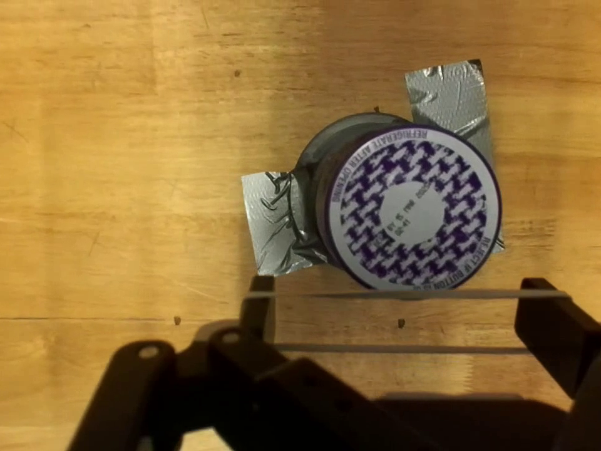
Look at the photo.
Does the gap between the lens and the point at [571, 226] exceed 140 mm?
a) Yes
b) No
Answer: a
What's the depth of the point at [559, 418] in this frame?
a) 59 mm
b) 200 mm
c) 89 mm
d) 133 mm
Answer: c
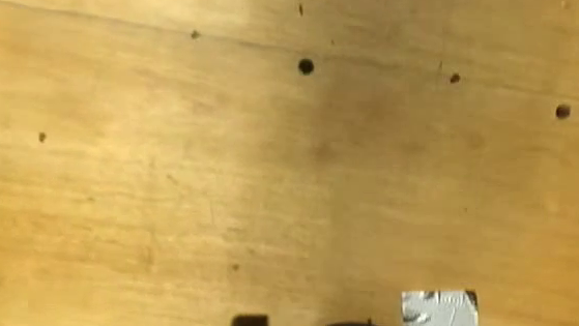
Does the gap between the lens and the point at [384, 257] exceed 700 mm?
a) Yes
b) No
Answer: b
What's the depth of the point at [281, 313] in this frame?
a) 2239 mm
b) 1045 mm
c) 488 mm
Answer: c
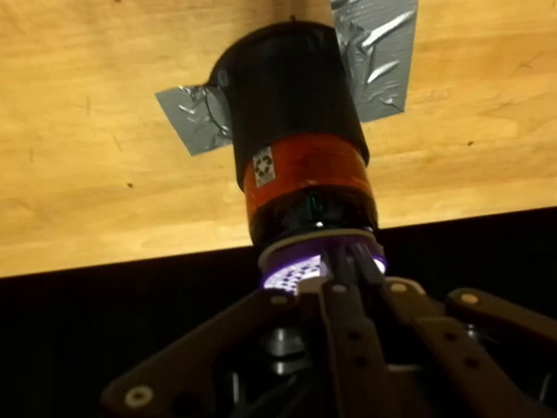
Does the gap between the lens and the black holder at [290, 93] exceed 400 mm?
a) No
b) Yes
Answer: a
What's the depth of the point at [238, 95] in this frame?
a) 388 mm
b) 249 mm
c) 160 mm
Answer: b
